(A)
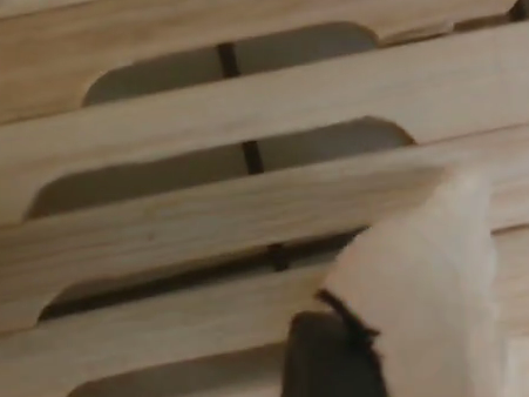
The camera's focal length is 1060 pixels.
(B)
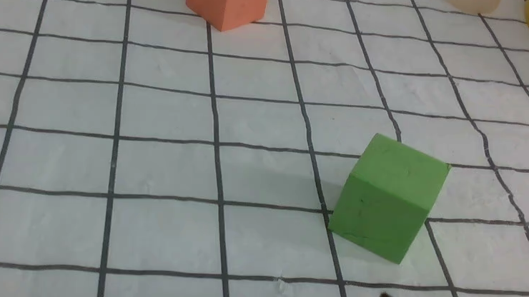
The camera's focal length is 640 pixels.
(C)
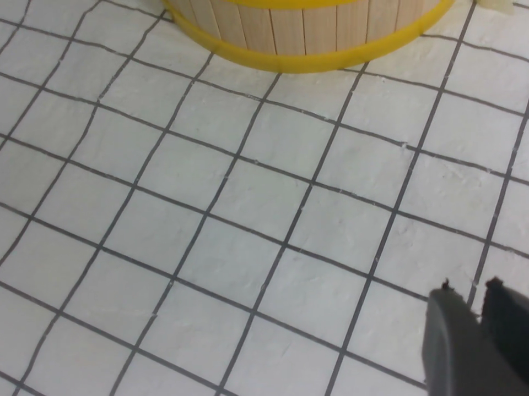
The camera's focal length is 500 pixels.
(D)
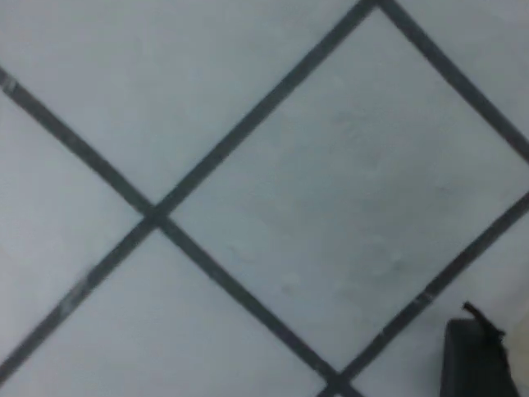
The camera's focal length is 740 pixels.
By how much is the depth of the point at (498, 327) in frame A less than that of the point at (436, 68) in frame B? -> 27.9cm.
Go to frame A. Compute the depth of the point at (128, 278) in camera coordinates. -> About 14.6cm.
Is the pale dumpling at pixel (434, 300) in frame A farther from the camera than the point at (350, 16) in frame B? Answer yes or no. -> No.
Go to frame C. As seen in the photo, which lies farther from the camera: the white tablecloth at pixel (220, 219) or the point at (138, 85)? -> The point at (138, 85).
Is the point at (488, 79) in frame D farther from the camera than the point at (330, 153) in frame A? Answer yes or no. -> No.
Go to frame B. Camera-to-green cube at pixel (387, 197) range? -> About 26.9cm.
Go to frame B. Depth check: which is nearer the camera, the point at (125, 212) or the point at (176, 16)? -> The point at (125, 212).
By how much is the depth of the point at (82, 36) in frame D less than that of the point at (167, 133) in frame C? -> 19.0cm.
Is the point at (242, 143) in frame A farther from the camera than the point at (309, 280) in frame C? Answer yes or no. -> No.
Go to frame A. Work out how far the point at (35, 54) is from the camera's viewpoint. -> About 14.5cm.
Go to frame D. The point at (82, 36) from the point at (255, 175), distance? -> About 3.5cm.
